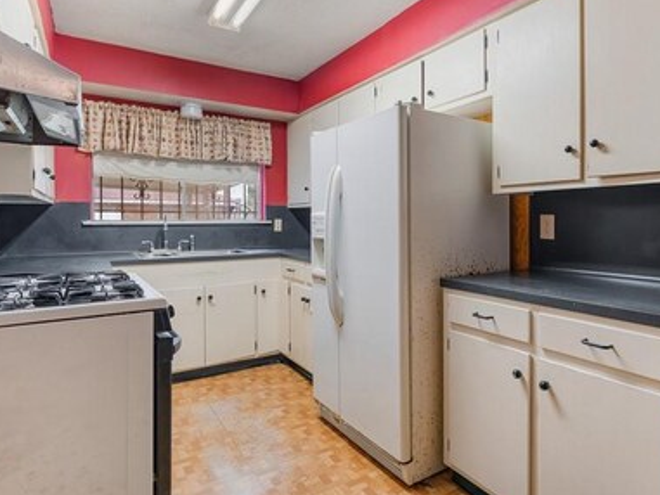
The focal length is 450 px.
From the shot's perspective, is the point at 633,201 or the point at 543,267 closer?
the point at 633,201

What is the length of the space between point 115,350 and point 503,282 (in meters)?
1.43

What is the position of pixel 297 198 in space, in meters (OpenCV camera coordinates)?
(-0.28, -0.48, 4.24)

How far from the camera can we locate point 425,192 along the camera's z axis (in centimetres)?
198

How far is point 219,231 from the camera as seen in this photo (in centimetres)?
423

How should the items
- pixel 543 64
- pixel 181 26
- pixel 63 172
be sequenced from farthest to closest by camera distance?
pixel 63 172 → pixel 181 26 → pixel 543 64

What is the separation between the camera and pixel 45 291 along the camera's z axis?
67.6 inches

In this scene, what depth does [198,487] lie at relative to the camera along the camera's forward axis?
2.13 metres

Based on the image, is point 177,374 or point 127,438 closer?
point 127,438

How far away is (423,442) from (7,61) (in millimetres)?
2054

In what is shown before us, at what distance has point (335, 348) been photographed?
2492mm

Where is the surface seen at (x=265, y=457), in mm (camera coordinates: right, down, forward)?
(-293, 1027, 2342)

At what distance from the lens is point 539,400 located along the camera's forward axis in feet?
5.09

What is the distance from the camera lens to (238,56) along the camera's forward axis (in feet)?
12.0

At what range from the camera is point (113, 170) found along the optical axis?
152 inches

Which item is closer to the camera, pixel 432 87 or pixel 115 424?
pixel 115 424

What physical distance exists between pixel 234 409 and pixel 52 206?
6.97ft

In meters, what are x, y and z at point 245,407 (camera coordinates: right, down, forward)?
(-0.50, 0.99, 2.96)

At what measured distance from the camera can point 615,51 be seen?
4.88 feet

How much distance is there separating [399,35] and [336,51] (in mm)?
794

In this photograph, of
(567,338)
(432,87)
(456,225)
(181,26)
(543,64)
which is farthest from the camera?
(181,26)

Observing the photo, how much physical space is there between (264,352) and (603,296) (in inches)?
110

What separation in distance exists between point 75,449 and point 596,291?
179cm
